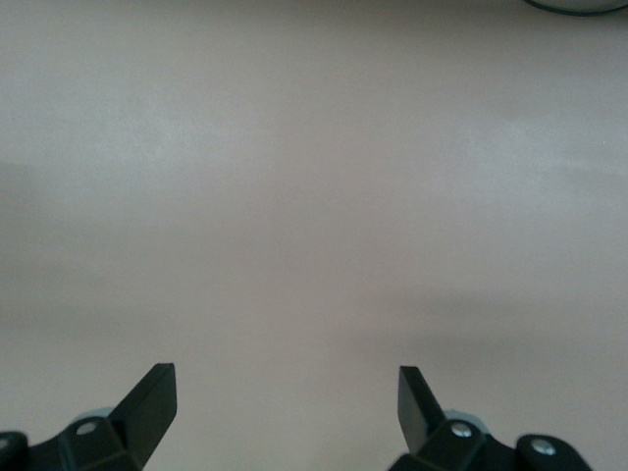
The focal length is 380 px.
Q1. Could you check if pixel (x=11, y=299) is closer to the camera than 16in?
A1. nope

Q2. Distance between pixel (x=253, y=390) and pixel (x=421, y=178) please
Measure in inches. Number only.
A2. 17.2

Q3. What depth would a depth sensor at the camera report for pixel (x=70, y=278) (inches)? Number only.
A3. 23.5

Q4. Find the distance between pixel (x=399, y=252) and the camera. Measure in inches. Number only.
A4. 23.8

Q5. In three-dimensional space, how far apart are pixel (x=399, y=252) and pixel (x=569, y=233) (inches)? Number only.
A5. 10.9

